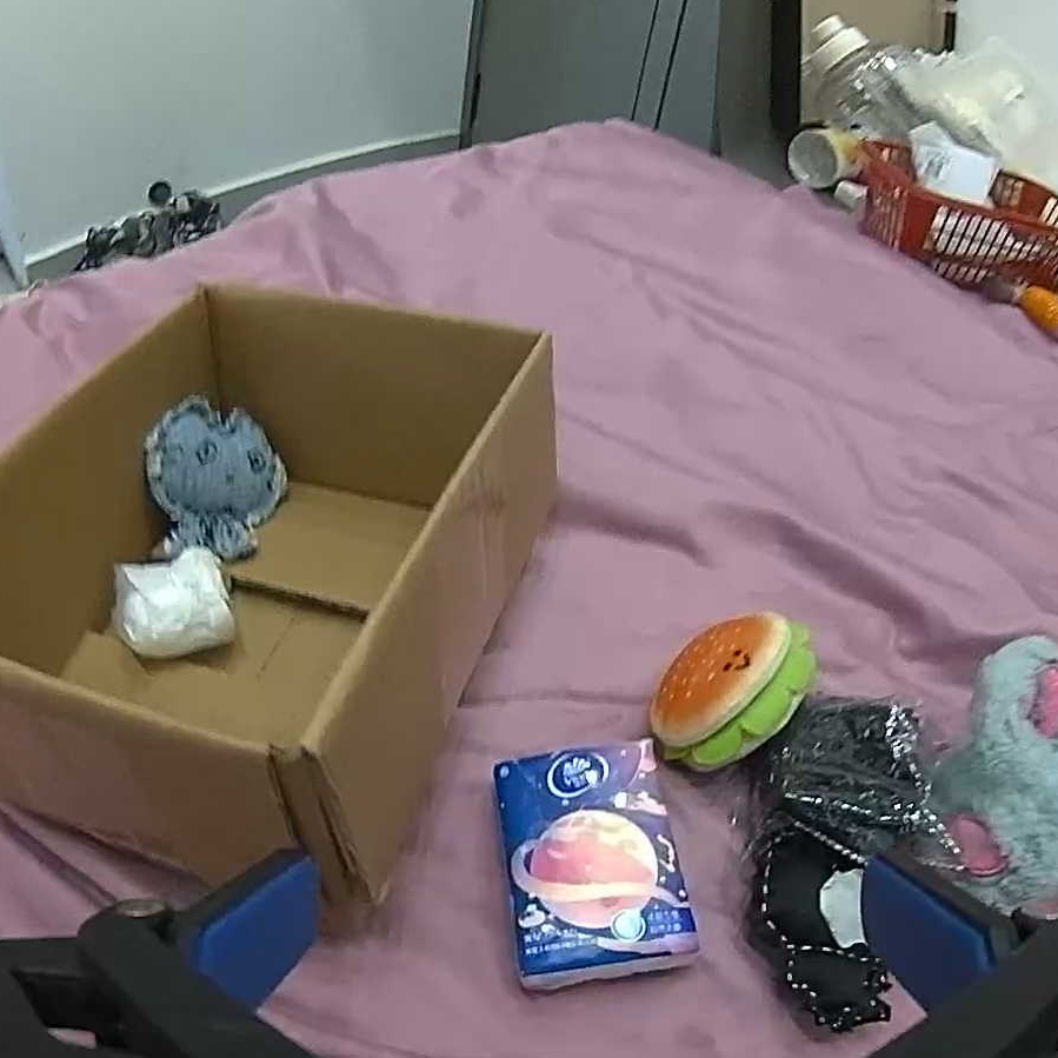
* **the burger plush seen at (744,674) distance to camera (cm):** 27.5
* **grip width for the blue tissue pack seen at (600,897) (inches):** 1.9
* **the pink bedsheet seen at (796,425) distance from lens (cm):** 42.9
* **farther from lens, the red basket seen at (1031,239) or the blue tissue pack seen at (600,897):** red basket
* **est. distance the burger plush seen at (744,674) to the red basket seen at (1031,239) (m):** 0.565
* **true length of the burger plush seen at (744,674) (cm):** 6.3
